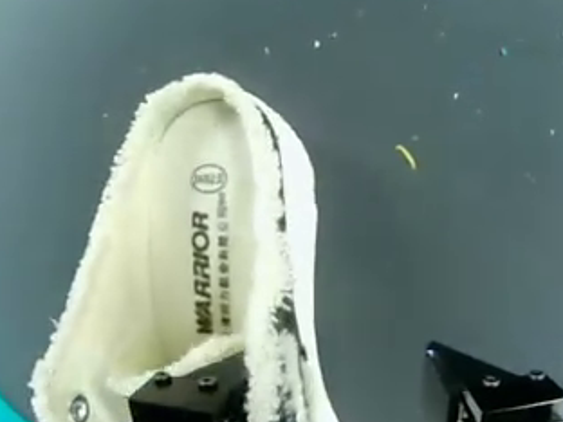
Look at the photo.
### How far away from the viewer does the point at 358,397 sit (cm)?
Somewhere near 15.8 cm.

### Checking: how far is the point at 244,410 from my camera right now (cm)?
8.2 cm from the camera.

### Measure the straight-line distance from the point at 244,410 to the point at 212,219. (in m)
~0.082 m

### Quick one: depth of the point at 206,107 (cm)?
Close to 14.5 cm.

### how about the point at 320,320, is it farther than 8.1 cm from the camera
yes

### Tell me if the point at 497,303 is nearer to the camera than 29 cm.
yes

